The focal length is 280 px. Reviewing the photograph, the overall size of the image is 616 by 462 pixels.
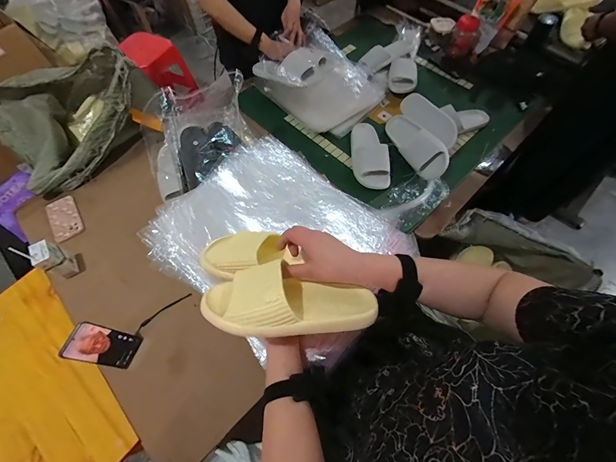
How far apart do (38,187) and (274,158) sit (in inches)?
34.31

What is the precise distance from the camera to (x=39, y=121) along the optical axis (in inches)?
42.23

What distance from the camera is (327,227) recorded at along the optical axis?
0.566m

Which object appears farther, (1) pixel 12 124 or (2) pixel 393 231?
(1) pixel 12 124

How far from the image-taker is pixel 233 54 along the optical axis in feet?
3.636

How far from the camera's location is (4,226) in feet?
3.854

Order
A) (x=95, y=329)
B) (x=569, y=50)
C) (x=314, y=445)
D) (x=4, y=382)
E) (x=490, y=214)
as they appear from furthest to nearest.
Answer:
(x=569, y=50) > (x=490, y=214) > (x=4, y=382) > (x=95, y=329) > (x=314, y=445)

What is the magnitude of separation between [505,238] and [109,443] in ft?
4.312

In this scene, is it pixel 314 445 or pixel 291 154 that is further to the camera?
pixel 291 154

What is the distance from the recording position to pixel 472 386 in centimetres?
25.1

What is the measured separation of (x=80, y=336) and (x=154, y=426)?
0.263 meters

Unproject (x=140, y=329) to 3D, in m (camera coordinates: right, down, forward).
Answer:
(-0.436, 0.256, 0.737)

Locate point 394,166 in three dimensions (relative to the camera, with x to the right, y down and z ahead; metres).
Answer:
(0.302, -0.226, 0.993)

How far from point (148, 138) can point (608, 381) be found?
1.175 meters

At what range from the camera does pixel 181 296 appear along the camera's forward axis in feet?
2.599

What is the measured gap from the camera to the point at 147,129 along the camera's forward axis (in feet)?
3.490

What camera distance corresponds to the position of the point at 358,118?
1.101 m

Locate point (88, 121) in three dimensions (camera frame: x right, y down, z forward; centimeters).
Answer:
(-87.8, -43.9, 113.7)

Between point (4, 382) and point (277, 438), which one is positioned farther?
point (4, 382)

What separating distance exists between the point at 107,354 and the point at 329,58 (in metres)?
1.256

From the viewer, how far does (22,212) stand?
0.927 meters

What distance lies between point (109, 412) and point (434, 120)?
132.1 centimetres

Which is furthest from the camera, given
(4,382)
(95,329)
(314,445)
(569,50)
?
(569,50)
